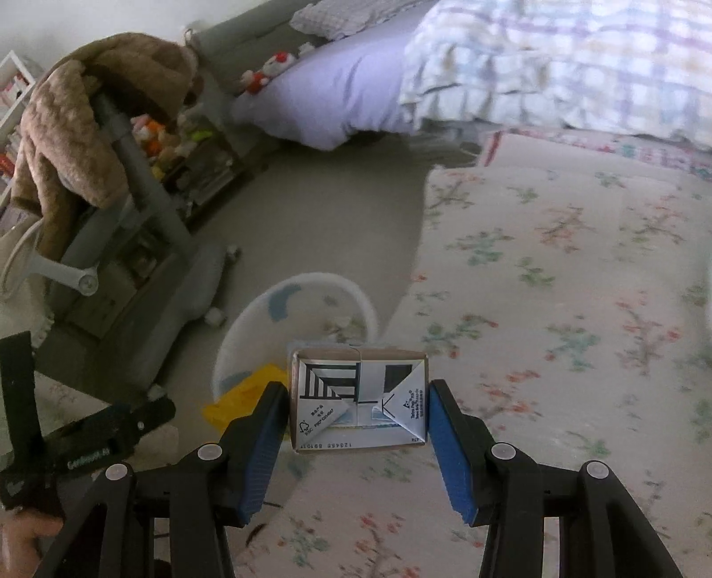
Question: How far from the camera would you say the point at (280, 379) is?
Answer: around 0.343 meters

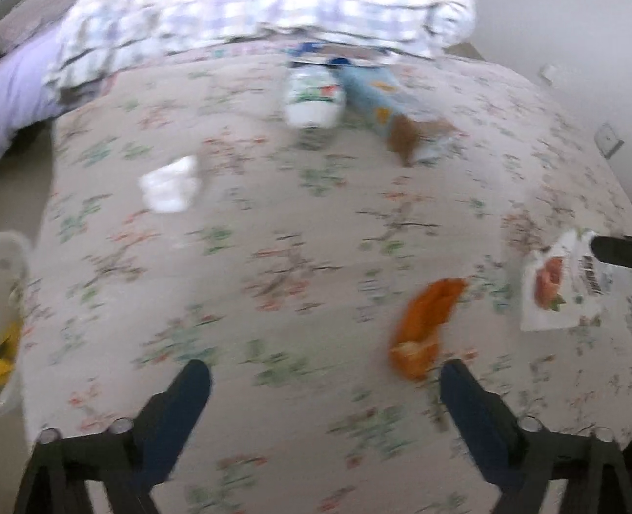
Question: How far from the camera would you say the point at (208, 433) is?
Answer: around 0.128 meters

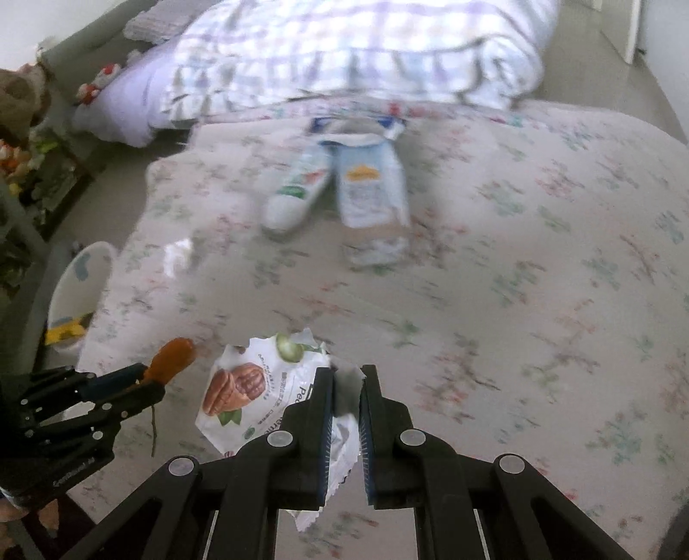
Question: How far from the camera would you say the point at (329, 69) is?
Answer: around 0.309 meters

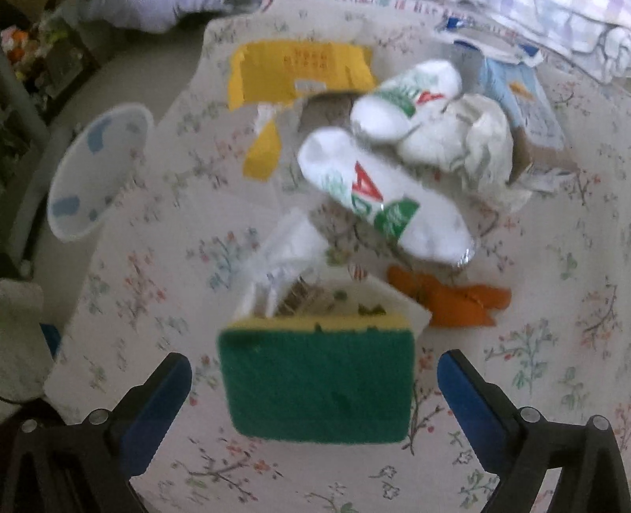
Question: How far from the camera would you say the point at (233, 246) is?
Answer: around 0.187 meters

